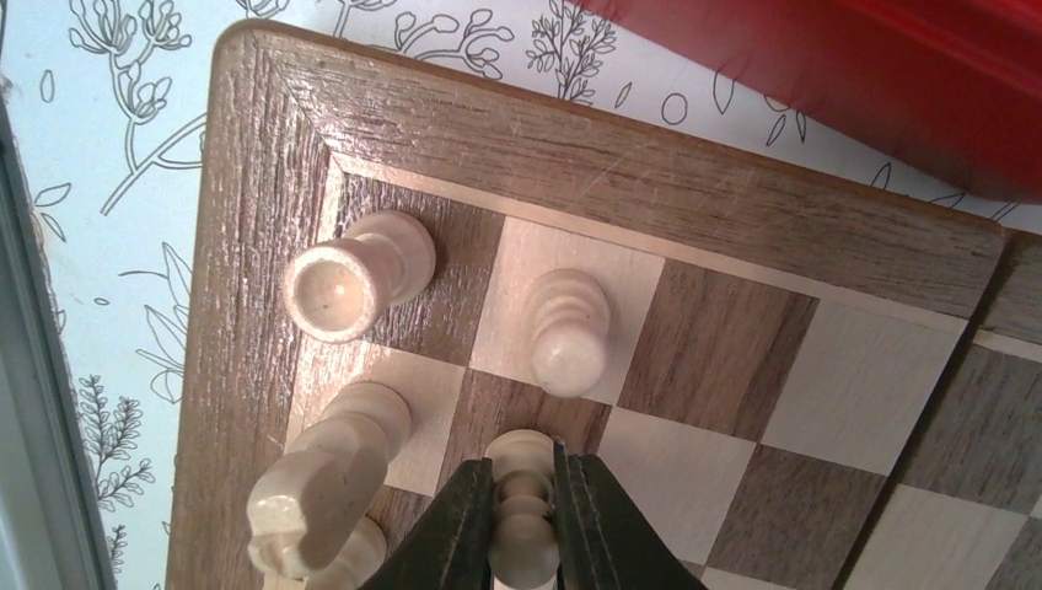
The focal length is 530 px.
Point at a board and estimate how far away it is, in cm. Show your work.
Pixel: (794, 283)
Edge pixels: (193, 302), (942, 372)
Size in pixels = sqrt((942 - 193)**2 + (372 - 302)**2) = 752 px
Actual size ~ 14.5 cm
Distance = focal length * actual size / size in pixels = 530 * 14.5 / 752 = 10.2 cm
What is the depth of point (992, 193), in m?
0.110
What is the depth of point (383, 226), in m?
0.088
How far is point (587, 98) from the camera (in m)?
0.113
